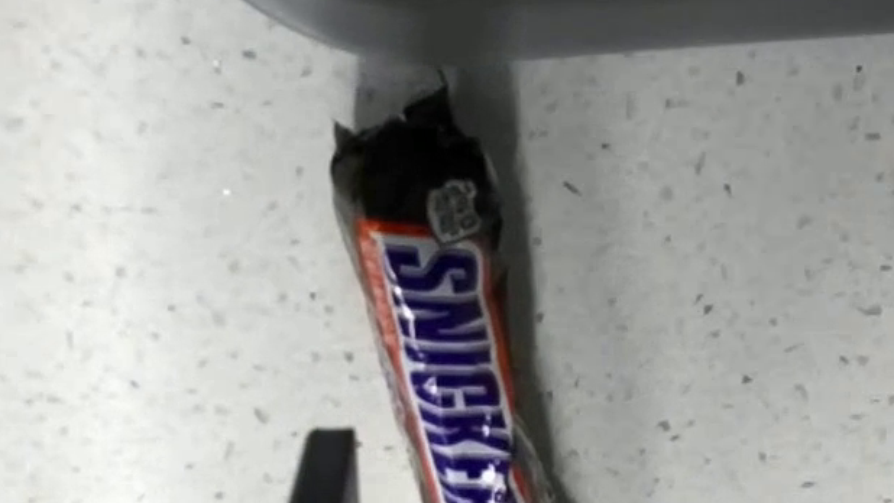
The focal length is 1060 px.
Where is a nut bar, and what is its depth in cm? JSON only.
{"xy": [411, 174], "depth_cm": 18.9}
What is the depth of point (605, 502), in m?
0.258
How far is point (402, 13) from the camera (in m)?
0.183
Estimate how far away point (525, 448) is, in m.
0.225
